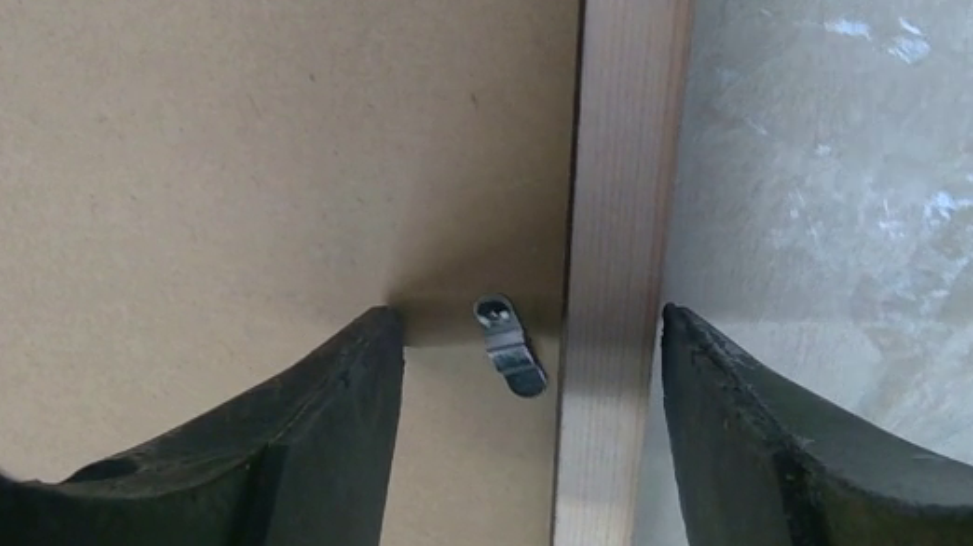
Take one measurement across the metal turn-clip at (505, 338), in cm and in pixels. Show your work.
True span ≈ 2.2 cm
Endpoints: (488, 295), (530, 397)
Apparent span = √((530 − 488)² + (397 − 295)²) = 110 px
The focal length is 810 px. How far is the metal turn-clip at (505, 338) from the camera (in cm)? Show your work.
Depth = focal length × true span / apparent span = 810 × 2.2 / 110 = 16.2 cm
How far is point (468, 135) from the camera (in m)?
0.140
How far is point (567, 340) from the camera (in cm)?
13.8
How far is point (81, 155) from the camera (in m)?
0.150
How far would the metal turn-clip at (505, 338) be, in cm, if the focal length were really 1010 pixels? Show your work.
Depth = focal length × true span / apparent span = 1010 × 2.2 / 110 = 20.2 cm
